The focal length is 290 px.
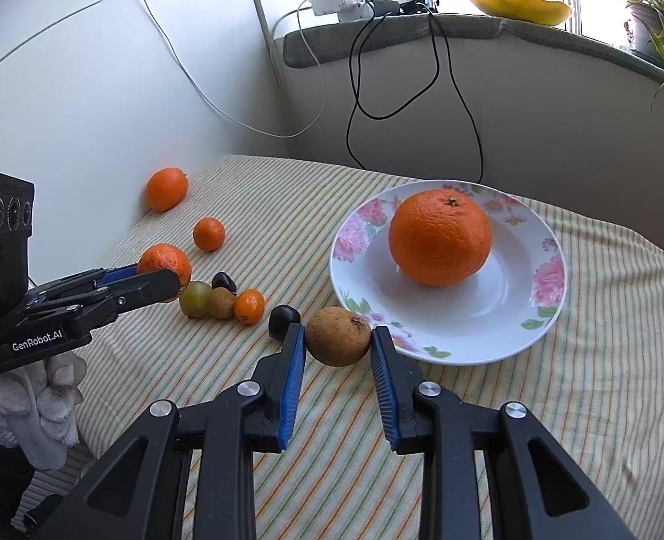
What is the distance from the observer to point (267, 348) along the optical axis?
20.6 centimetres

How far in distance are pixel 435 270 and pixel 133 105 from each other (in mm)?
483

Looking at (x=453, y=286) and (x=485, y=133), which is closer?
(x=453, y=286)

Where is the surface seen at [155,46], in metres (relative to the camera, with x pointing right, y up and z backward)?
(-0.293, 0.364, -0.303)

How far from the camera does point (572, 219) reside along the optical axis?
0.219 m

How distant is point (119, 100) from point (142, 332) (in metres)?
0.356

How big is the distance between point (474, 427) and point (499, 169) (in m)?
0.488

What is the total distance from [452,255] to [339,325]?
0.324ft

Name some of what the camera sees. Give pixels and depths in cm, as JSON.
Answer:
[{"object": "green fruit", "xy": [196, 300], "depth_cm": 22.6}, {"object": "small orange fruit", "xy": [249, 307], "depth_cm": 21.8}, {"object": "flowered plate", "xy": [522, 326], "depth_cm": 15.0}, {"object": "small brown fruit", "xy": [339, 336], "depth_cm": 10.9}, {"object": "big orange", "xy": [440, 244], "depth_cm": 17.1}, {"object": "mandarin", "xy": [209, 234], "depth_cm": 29.2}]

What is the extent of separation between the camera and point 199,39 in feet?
1.180

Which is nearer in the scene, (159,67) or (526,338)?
(526,338)

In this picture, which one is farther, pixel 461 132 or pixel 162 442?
pixel 461 132

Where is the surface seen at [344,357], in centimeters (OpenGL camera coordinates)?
(0.5, -3.4, -11.0)

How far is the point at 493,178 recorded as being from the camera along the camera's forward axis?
442 mm

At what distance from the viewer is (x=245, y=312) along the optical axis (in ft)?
0.712

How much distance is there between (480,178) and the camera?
0.456 m

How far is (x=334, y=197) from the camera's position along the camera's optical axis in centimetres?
32.1

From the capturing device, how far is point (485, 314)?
18.1 cm
